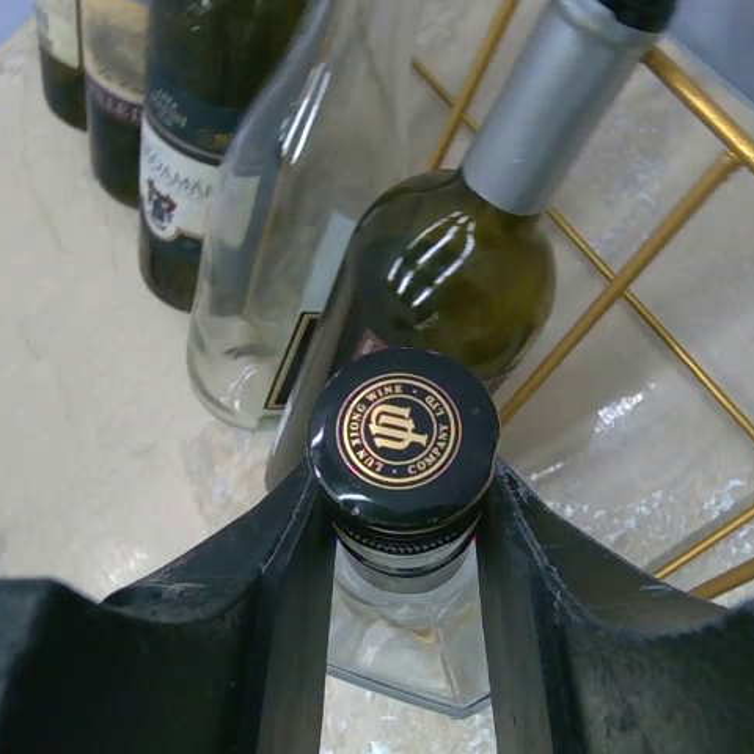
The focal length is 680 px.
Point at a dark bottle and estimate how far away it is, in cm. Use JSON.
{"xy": [443, 283], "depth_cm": 21.3}
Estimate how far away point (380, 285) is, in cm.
22.2
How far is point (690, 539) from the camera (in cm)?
33.8
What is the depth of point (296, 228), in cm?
27.8
